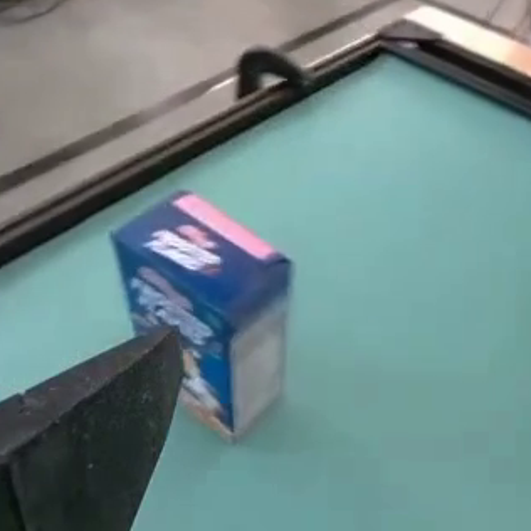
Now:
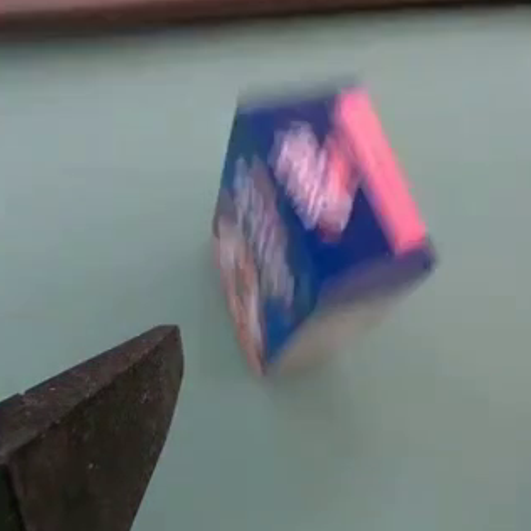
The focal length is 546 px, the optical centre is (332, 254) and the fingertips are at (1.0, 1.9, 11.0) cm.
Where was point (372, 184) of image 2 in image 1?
[221, 231]
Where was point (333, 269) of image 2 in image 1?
[229, 294]
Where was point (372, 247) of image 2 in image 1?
[246, 267]
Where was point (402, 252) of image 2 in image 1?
[268, 261]
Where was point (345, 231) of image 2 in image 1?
[221, 264]
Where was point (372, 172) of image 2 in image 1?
[219, 227]
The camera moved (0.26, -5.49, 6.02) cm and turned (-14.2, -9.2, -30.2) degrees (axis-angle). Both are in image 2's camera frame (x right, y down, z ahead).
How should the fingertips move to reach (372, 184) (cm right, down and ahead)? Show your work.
Match in image 1: (221, 231)
Lens distortion: small
With the camera's turn undone = (221, 231) rotated by (14.2, 9.2, 30.2) degrees = (367, 66)
Parallax in y = 66 − 184 = -118 px
Pixels from centre = 66 − 254 = -188 px
Depth = (focal length × move down − pixels from centre × move ahead) ÷ parallax = (546 × (-5.49) − (-188) × 6.02) ÷ (-118) = (-2997.54 − (-1131.76)) ÷ (-118) = -1865.78 ÷ (-118) = 15.8 cm
Right of the camera = (x − centre x) × depth ÷ focal length = (372 − 332) × 15.8 ÷ 546 = 1.2 cm
Down from the camera = (y − centre y) × depth ÷ focal length = (184 − 254) × 15.8 ÷ 546 = -2.0 cm
From the fingertips = (right, down, depth) − fingertips = (1.2, -2.0, 15.8) − (1.0, 1.9, 11.0) = (0.2, -3.9, 4.8) cm
Between the fingers? no
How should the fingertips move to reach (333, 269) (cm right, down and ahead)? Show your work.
Match in image 1: (229, 294)
Lens distortion: small
With the camera's turn undone = (229, 294) rotated by (14.2, 9.2, 30.2) degrees = (342, 129)
Parallax in y = 129 − 269 = -140 px
Pixels from centre = 129 − 254 = -125 px
Depth = (focal length × move down − pixels from centre × move ahead) ÷ parallax = (546 × (-5.49) − (-125) × 6.02) ÷ (-140) = (-2997.54 − (-752.5)) ÷ (-140) = -2245.04 ÷ (-140) = 16.0 cm
Right of the camera = (x − centre x) × depth ÷ focal length = (333 − 332) × 16.0 ÷ 546 = 0.0 cm
Down from the camera = (y − centre y) × depth ÷ focal length = (269 − 254) × 16.0 ÷ 546 = 0.4 cm
From the fingertips = (right, down, depth) − fingertips = (0.0, 0.4, 16.0) − (1.0, 1.9, 11.0) = (-1.0, -1.5, 5.0) cm
Between the fingers? no
